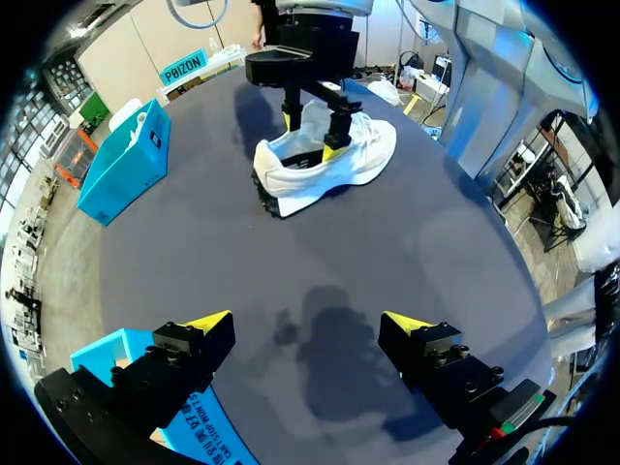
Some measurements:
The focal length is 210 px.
From this vantage point, how far off is the spot at (245, 126)?

Approx. 46.7 centimeters

What's the distance from my viewpoint to the spot at (283, 174)?

Approx. 26.9 centimeters

Compare the depth of the spot at (315, 235) and the spot at (415, 77); which is closer to the camera?

The spot at (315, 235)

